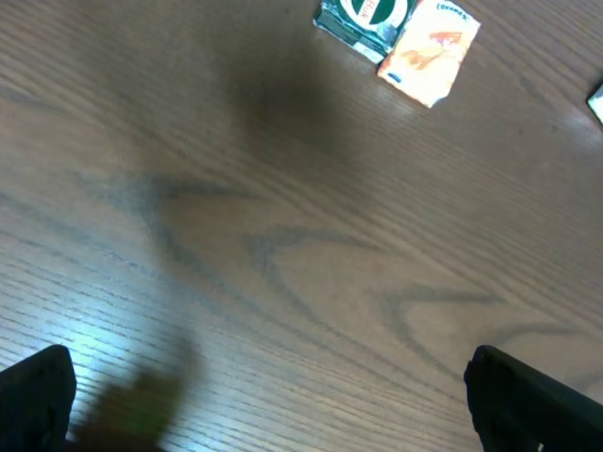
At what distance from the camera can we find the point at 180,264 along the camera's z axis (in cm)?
26.5

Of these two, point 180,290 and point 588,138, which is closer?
point 180,290

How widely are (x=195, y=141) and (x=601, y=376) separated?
0.403 m

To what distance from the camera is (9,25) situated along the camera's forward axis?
0.783ft

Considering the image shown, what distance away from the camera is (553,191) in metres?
0.378

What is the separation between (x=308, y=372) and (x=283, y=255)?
8.5 centimetres

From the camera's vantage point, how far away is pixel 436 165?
33.8 cm

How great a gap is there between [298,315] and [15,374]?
225 mm

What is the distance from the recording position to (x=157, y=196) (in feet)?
0.862

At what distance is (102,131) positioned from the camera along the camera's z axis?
253 mm

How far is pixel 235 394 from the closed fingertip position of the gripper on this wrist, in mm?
198

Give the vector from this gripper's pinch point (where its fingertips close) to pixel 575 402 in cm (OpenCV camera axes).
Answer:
(5.6, -0.4, -2.2)

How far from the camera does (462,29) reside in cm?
31.6

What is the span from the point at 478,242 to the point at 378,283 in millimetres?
97

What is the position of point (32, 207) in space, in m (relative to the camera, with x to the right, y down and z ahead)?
(-0.166, -0.011, 0.237)

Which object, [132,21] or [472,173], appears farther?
[472,173]

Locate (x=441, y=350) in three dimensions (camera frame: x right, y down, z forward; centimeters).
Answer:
(10.9, 9.8, 32.9)

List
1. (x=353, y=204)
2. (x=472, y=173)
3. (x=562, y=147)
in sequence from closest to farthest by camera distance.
(x=353, y=204)
(x=472, y=173)
(x=562, y=147)

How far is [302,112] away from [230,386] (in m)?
0.200

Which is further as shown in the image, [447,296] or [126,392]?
[447,296]

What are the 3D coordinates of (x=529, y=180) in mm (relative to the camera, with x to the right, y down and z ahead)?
(196, -40, 370)

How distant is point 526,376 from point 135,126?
0.254 m

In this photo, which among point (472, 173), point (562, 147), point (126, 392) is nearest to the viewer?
point (126, 392)

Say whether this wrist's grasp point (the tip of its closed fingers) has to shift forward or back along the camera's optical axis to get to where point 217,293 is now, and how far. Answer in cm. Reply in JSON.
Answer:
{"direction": "forward", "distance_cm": 17.7}

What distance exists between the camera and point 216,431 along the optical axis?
0.266 metres

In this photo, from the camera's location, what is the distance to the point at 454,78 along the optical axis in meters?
0.316

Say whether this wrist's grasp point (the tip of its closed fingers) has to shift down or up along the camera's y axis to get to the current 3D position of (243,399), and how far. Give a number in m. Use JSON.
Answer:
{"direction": "down", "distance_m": 0.084}
